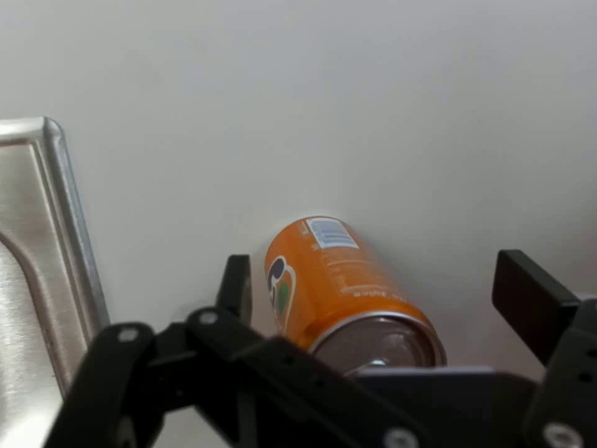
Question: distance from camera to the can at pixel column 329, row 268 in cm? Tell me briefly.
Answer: Around 18.8 cm.

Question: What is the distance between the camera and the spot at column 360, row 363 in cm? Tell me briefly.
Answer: It's 16.0 cm away.

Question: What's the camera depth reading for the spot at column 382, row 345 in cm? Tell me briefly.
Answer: The spot at column 382, row 345 sits about 16.0 cm away.

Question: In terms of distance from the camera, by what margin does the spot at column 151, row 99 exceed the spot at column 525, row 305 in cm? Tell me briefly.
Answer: About 7.0 cm further away.

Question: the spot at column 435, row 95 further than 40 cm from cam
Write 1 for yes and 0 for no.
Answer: 0

